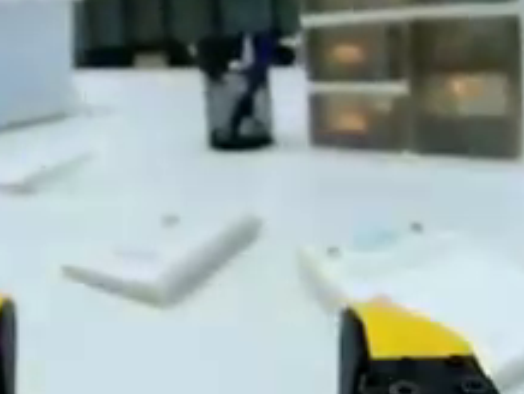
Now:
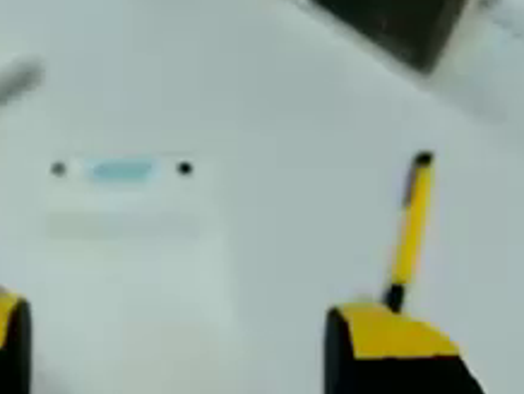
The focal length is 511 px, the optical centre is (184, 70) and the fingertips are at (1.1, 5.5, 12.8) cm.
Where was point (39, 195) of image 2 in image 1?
[325, 271]
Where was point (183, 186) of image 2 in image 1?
[423, 237]
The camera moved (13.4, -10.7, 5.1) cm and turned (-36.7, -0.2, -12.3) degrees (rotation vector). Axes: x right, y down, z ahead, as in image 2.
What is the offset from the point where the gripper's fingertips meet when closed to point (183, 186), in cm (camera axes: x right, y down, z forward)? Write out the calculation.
In image 1: (423, 237)
Lens distortion: too large to triangulate
Depth by eye ≈ 22.4 cm
Right of the camera = (x - centre x) · depth / focal length = (183 - 184) · 22.4 / 511 = 0.0 cm
Down from the camera = (y - centre y) · depth / focal length = (186 - 70) · 22.4 / 511 = 5.1 cm
Offset = (right, down, depth) - fingertips = (0.0, 5.1, 22.4) - (1.1, 5.5, 12.8) = (-1.1, -0.4, 9.6) cm
If I closed now, would that point be between the fingertips? no
